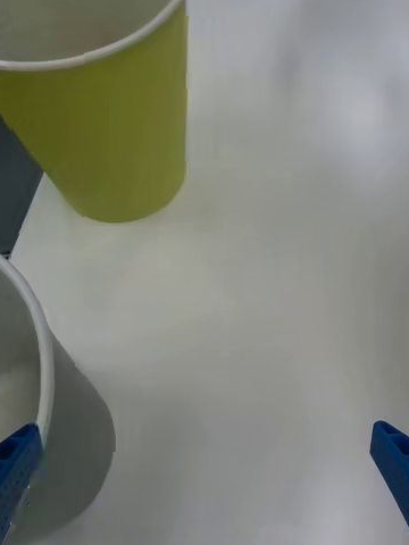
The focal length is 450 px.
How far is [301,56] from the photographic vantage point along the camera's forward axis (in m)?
0.629

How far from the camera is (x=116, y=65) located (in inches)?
12.91

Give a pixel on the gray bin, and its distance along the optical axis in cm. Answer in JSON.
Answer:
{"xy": [7, 399], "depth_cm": 40.4}

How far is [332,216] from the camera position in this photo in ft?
1.683

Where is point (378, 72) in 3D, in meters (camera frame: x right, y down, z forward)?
(0.232, -0.265, 0.609)

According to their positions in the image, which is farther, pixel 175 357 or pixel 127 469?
pixel 175 357

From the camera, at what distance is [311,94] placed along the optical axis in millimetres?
597

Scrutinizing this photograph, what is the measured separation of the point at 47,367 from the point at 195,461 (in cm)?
23.4

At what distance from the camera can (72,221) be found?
528 millimetres

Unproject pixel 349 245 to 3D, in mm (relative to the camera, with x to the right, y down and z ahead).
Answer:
(160, -29, 495)

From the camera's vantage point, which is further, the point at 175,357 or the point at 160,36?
the point at 175,357

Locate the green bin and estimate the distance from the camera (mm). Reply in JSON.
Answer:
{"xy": [109, 90], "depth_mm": 345}

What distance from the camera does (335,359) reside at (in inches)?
17.24

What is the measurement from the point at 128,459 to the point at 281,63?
1.762 ft

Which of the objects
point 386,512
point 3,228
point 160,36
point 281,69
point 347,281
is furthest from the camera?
point 3,228

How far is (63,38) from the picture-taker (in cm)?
49.3

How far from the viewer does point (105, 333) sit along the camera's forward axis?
18.25 inches

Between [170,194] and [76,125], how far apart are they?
17.4 centimetres

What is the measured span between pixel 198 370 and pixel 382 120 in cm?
39.1
